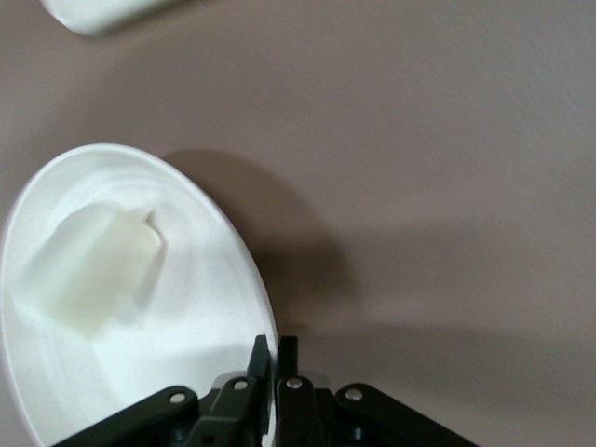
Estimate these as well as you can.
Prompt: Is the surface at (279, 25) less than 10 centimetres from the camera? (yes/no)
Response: No.

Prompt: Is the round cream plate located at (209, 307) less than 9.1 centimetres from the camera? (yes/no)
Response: No.

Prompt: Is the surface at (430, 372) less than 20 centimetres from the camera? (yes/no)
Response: Yes.

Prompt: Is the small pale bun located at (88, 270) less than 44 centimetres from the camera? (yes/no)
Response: Yes.

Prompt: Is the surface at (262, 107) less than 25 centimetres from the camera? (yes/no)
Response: Yes.

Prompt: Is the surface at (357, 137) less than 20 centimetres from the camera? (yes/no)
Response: Yes.

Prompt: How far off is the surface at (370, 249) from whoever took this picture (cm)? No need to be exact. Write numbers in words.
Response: Sixteen centimetres.

